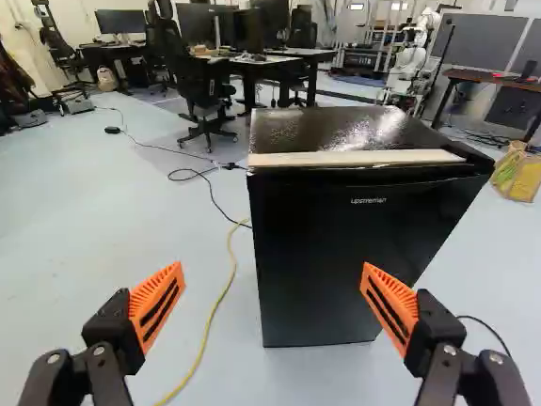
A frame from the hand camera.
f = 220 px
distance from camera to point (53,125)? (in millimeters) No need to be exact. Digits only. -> 3305
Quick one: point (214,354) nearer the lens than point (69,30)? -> Yes.
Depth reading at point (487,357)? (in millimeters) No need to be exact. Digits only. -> 93
